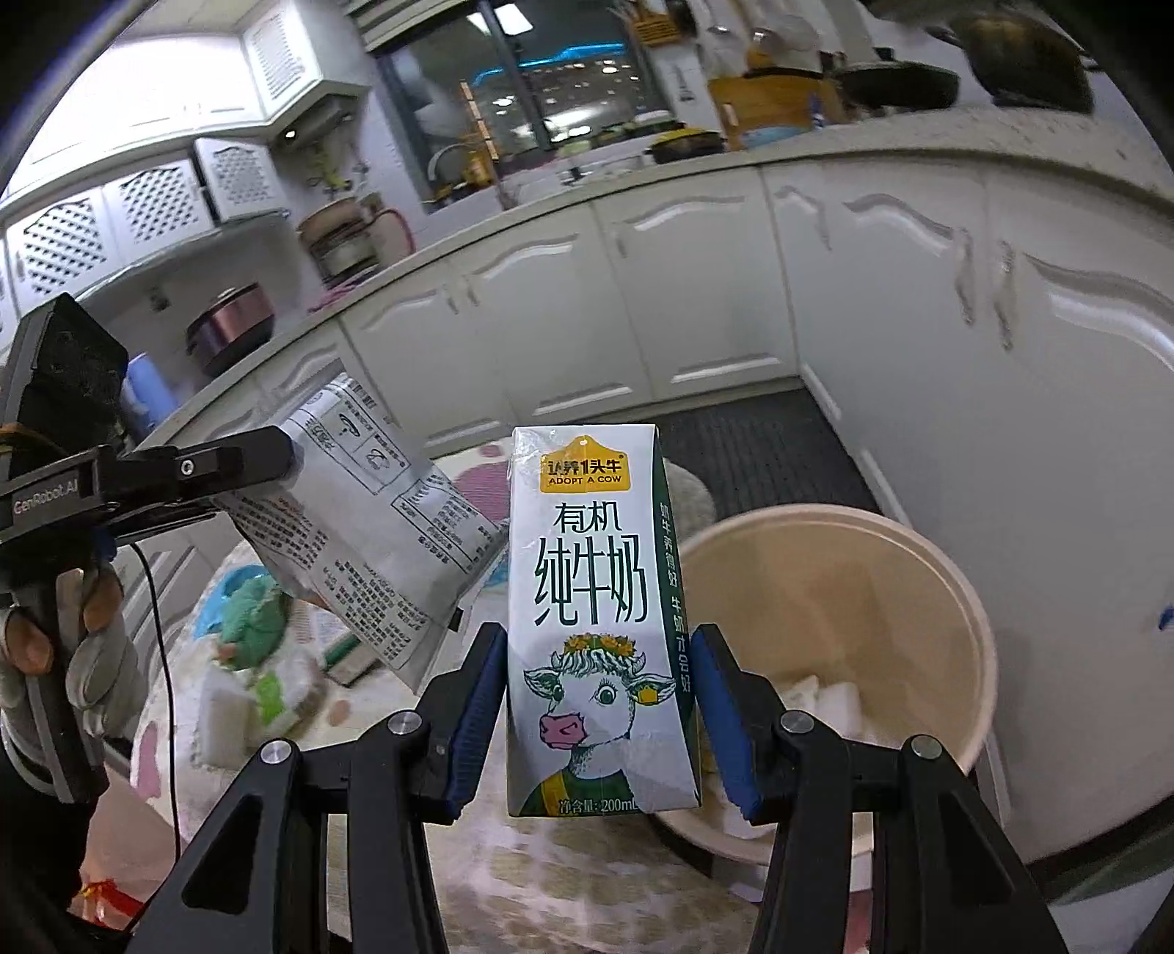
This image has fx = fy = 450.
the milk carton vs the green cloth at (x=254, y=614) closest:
the milk carton
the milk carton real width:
0.05 m
